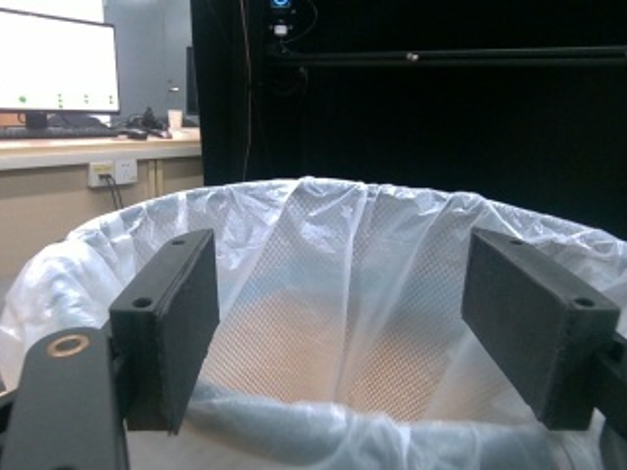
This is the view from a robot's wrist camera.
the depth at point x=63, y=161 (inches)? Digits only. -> 55.9
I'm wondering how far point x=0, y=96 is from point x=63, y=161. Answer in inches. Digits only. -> 16.1
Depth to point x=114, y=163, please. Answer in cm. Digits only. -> 155.9
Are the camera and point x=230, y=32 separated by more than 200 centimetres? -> no
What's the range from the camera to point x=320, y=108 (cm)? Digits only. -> 123.9
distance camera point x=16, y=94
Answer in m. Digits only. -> 1.554
